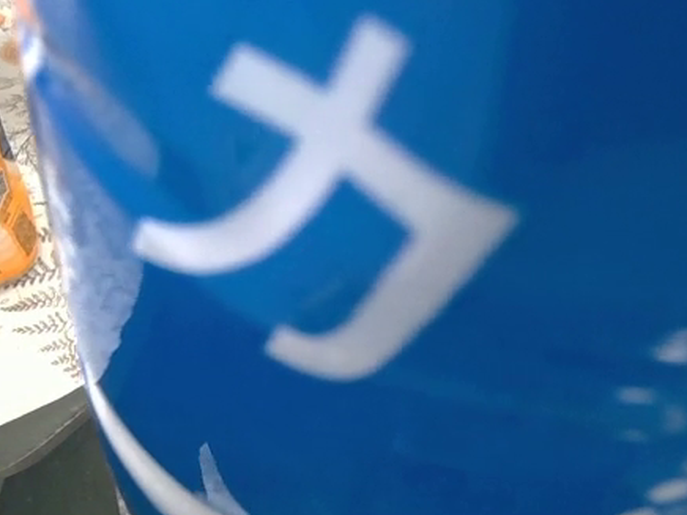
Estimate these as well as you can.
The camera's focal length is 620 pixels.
1. From this vantage point, how far off is the point at x=59, y=386?
Options: 21 cm | 33 cm
33 cm
2. What depth would a depth sensor at the camera report for the point at x=10, y=174?
Options: 66 cm | 35 cm | 127 cm | 18 cm
35 cm
3. Camera distance of the point at x=569, y=229?
Options: 9 cm | 5 cm
5 cm
4. Can you tell how far the point at x=48, y=325 is from the camera?
Options: 22 cm | 58 cm | 36 cm | 95 cm
36 cm
5. If I'm looking through this camera, how far away is the point at x=659, y=155?
Options: 8 cm | 3 cm | 5 cm
5 cm
